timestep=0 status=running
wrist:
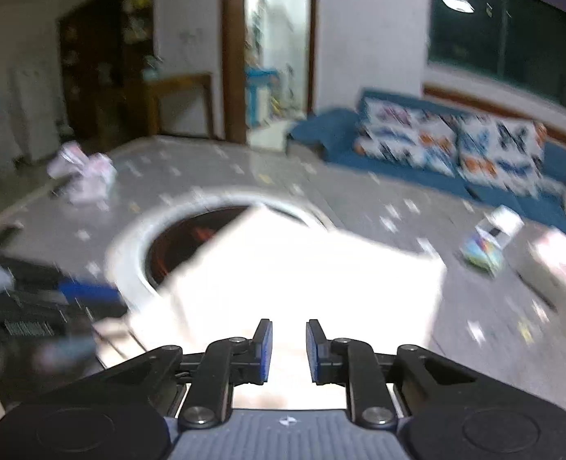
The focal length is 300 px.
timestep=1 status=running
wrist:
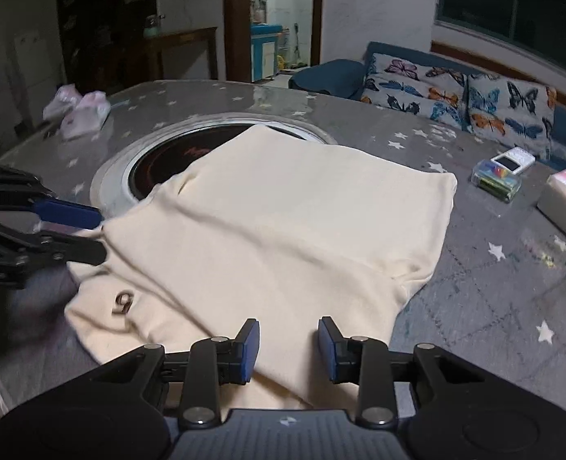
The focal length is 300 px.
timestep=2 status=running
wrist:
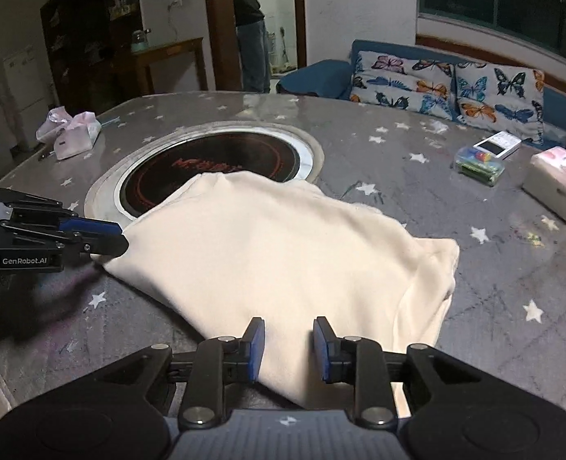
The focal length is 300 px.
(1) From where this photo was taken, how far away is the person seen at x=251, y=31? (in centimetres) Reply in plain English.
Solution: 256.5 cm, roughly.
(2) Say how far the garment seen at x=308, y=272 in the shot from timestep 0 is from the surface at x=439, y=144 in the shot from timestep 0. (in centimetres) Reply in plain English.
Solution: Straight line: 169.2 cm.
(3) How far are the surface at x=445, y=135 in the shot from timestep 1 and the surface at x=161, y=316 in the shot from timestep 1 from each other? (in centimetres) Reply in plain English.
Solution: Just about 51.4 cm.
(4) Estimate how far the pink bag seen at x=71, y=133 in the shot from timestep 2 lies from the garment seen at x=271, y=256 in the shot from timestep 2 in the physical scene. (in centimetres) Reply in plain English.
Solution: Approximately 53.4 cm.
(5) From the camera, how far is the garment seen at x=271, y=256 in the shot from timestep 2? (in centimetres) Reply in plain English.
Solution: Its depth is about 20.9 cm.
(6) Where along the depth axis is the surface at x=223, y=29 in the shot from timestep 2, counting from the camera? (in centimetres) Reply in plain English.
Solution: Roughly 219.1 cm.
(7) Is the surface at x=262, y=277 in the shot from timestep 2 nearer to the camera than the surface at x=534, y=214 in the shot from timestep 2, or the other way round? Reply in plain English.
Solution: The surface at x=262, y=277 in the shot from timestep 2 is nearer the lens.
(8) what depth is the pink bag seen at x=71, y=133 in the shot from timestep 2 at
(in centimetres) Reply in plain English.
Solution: Close to 47.4 cm.
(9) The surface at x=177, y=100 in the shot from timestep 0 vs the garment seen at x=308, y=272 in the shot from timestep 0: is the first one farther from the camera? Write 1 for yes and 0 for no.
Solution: 1
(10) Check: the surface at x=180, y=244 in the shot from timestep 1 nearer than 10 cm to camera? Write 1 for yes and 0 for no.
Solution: 0
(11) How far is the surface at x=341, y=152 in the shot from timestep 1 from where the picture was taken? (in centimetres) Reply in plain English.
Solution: Around 35.8 cm.
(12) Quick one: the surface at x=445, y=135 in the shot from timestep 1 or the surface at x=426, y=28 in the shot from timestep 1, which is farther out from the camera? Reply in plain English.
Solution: I'd go with the surface at x=426, y=28 in the shot from timestep 1.
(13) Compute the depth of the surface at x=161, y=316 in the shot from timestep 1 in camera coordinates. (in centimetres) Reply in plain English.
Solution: It's about 17.5 cm away.
